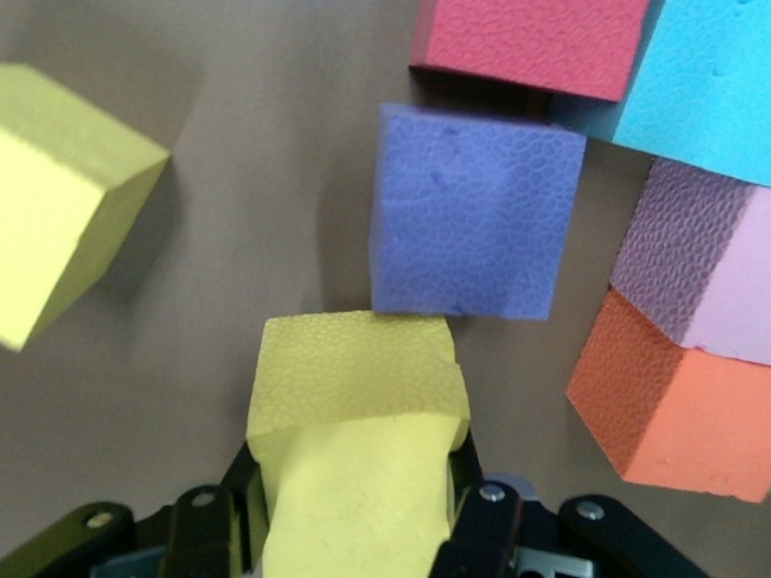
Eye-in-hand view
<question>Measure the width of the purple block from the image.</question>
<answer>About 6.0 cm.</answer>
<question>distance from camera to the purple block?</question>
<answer>About 15.9 cm.</answer>
